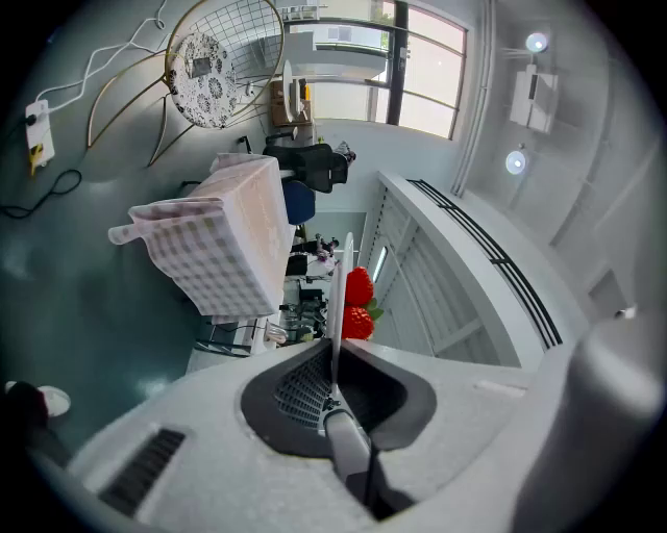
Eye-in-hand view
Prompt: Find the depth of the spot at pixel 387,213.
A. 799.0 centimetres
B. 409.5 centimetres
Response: B

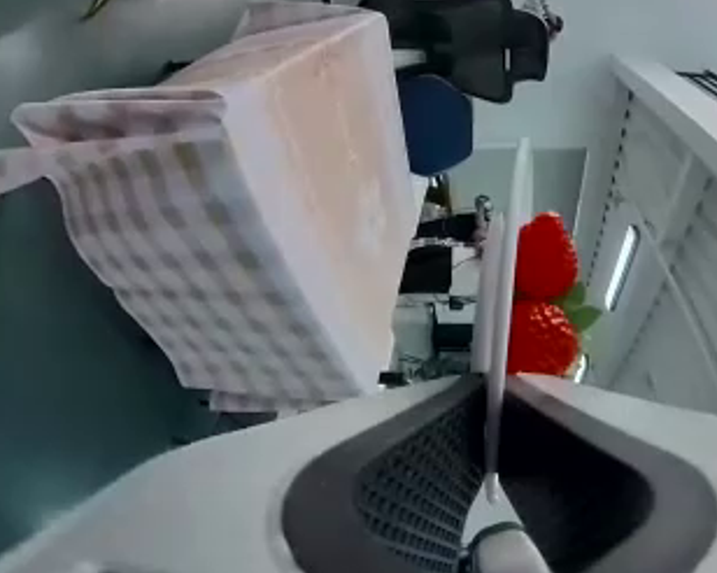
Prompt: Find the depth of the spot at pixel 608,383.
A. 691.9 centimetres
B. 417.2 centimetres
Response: B

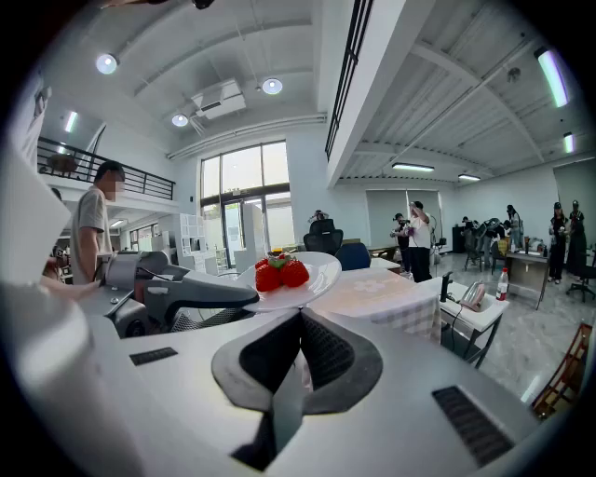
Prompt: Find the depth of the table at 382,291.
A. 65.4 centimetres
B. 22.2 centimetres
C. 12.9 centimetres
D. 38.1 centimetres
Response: A

